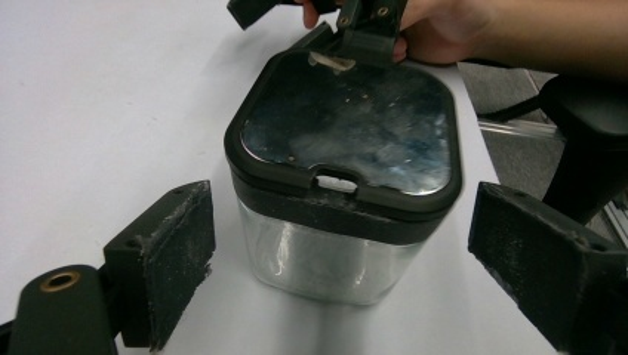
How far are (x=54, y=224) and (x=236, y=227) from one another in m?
0.096

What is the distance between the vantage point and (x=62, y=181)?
187 millimetres

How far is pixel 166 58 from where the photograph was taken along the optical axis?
0.273m

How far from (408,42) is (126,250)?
28.4 centimetres

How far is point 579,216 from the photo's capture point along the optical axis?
1.276 ft

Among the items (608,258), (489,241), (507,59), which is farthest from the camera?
(507,59)

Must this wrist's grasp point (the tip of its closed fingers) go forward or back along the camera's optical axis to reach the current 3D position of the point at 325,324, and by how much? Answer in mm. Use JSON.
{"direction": "forward", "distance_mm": 35}

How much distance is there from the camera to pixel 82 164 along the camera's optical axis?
7.70 inches

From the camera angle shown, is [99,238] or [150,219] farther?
[99,238]

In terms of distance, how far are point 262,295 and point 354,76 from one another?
0.356 ft

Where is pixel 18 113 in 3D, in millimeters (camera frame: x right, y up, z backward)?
(-202, 44, -219)

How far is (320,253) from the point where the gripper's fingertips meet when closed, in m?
0.022

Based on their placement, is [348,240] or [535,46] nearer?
[348,240]

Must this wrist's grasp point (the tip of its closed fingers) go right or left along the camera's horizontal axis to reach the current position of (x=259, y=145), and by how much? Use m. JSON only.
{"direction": "left", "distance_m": 0.026}

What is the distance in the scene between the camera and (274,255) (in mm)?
128

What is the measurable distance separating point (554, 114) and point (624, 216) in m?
1.104

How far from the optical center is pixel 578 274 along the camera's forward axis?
0.063 meters

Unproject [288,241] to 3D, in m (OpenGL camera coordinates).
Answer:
(-0.009, -0.023, -0.116)

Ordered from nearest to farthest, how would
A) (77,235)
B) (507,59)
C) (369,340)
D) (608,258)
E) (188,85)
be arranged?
1. (608,258)
2. (369,340)
3. (77,235)
4. (188,85)
5. (507,59)

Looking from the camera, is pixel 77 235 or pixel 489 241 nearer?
pixel 489 241

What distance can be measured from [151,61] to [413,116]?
245 millimetres

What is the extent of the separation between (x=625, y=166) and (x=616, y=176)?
0.059ft

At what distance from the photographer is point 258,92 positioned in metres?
0.114

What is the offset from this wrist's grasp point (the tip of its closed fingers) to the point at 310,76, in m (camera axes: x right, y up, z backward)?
(-0.011, 0.046, -0.009)

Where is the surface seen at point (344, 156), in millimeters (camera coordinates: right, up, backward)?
(9, 7, -97)

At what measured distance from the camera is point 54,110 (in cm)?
22.3

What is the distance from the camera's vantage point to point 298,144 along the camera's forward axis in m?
0.099
